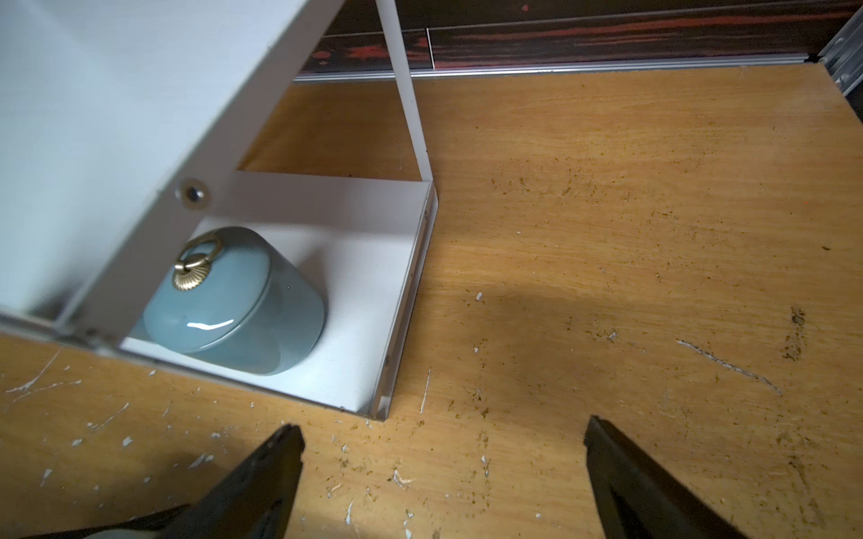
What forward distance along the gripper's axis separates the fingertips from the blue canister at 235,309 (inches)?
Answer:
3.0 inches along the approach axis.
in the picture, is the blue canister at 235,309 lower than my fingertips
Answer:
No.
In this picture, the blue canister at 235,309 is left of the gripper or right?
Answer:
Should be left.
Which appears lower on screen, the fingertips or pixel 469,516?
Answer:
In the image, pixel 469,516 appears lower than the fingertips.
